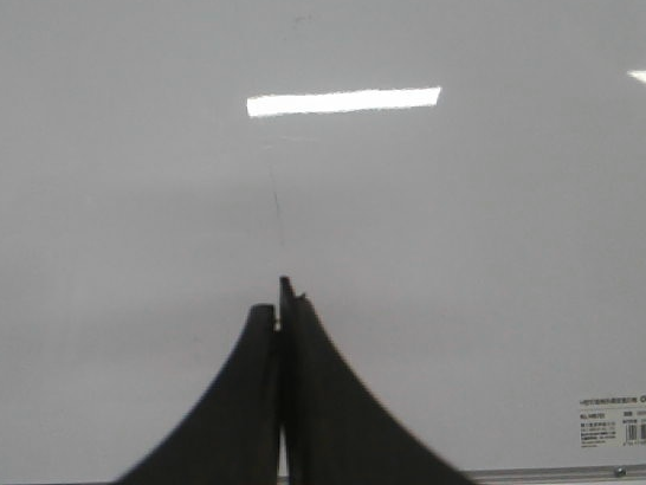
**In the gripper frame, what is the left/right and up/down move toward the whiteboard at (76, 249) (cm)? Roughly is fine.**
left: 11 and down: 8

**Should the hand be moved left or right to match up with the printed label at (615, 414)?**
right

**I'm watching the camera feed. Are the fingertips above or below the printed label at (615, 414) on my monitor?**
above

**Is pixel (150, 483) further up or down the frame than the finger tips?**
down

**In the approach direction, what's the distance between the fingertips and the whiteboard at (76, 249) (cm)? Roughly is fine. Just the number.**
19

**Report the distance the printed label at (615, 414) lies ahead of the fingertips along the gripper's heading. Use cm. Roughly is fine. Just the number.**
16

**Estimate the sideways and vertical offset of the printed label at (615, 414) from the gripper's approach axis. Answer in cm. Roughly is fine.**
right: 18 and down: 16

